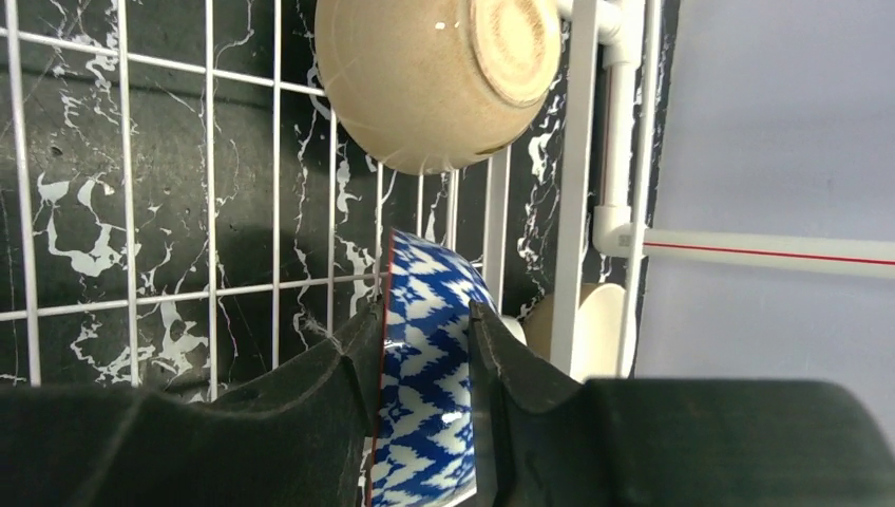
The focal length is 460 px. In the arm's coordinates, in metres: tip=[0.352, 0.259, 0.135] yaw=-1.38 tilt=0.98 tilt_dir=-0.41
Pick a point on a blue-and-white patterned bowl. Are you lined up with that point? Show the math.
Blue-and-white patterned bowl: pixel (423, 456)
Where the gripper would land, going straight down: (424, 312)
Gap right in the picture ≈ -0.013 m
Gap up in the picture ≈ -0.039 m
Picture right, in the arm's axes = (cos(yaw), sin(yaw)) = (cos(-1.38), sin(-1.38)) = (0.190, -0.982)
Picture up, in the arm's axes = (-sin(yaw), cos(yaw)) = (0.982, 0.190)
Move = gap right × picture right + gap up × picture up = -0.013 × (0.190, -0.982) + (-0.039) × (0.982, 0.190) = (-0.041, 0.005) m
New position = tip + move = (0.352, 0.259) + (-0.041, 0.005) = (0.311, 0.264) m
Length of the move = √((-0.041)² + 0.005²) = 0.041 m
Lined up (within 0.02 m)? 0.041 ≥ 0.02, so no
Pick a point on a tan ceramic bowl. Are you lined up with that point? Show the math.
Tan ceramic bowl: pixel (439, 68)
Where the gripper would land, going straight down: (424, 312)
Gap right in the picture ≈ 0.025 m
Gap up in the picture ≈ 0.086 m
Picture right, in the arm's axes = (cos(yaw), sin(yaw)) = (cos(-1.38), sin(-1.38)) = (0.190, -0.982)
Picture up, in the arm's axes = (-sin(yaw), cos(yaw)) = (0.982, 0.190)
Move = gap right × picture right + gap up × picture up = 0.025 × (0.190, -0.982) + 0.086 × (0.982, 0.190) = (0.089, -0.008) m
New position = tip + move = (0.352, 0.259) + (0.089, -0.008) = (0.441, 0.251) m
Length of the move = √(0.089² + (-0.008)²) = 0.089 m
Lined up (within 0.02 m)? 0.089 ≥ 0.02, so no
